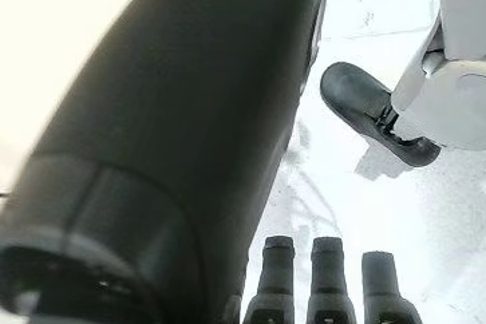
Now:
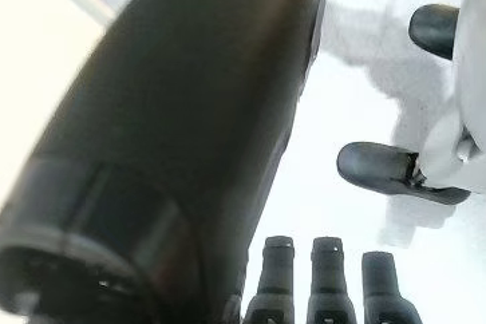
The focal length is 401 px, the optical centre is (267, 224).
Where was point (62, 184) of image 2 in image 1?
on the gripper
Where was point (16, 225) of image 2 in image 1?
on the gripper
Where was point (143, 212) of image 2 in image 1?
on the gripper
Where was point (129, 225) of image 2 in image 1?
on the gripper
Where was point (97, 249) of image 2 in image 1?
on the gripper
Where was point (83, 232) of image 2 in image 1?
on the gripper
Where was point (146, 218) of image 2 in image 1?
on the gripper
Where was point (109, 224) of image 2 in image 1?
on the gripper
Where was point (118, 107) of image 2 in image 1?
on the gripper
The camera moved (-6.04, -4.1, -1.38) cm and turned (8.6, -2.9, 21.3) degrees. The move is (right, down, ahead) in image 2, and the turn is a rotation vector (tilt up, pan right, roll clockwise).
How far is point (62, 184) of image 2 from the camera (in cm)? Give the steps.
In image 1: it moves with the camera, so can't triangulate
Estimated depth ≈ 5.0 cm
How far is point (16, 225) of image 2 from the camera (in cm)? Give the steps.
In image 1: it moves with the camera, so can't triangulate
Estimated depth ≈ 5.0 cm
